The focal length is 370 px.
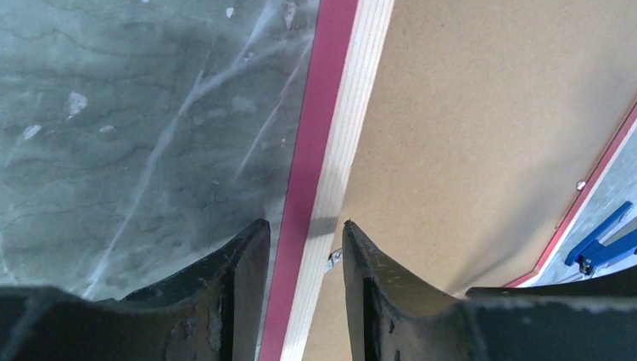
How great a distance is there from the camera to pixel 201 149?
12.4cm

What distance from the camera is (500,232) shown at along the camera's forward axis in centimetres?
28.2

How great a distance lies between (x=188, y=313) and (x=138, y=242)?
80 millimetres

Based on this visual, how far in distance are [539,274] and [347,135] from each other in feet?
1.163

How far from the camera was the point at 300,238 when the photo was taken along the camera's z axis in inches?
6.08

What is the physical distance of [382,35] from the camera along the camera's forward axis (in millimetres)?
121

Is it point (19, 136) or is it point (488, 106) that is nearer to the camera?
point (19, 136)

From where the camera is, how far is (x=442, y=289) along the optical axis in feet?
0.904

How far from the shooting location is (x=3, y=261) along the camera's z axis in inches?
4.23

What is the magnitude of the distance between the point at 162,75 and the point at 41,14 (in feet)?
0.097

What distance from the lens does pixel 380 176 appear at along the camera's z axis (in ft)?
0.547

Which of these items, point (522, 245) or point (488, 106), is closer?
point (488, 106)

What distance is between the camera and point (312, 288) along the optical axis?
172 millimetres

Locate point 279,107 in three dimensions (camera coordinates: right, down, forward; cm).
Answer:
(-1.4, -2.6, 13.3)

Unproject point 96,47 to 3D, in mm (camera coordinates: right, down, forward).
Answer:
(-57, -34, 94)

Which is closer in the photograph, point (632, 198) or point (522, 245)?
point (522, 245)

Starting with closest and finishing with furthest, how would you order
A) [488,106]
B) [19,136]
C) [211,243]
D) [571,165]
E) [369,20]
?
[19,136]
[369,20]
[211,243]
[488,106]
[571,165]

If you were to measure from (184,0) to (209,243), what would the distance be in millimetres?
88

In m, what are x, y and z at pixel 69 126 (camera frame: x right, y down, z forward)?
(-0.068, -0.015, 0.099)

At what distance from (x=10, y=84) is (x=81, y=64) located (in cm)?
1.6

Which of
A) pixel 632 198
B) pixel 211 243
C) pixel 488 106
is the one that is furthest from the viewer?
pixel 632 198

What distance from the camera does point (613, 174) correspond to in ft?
1.407

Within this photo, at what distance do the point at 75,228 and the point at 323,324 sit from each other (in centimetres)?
13.9
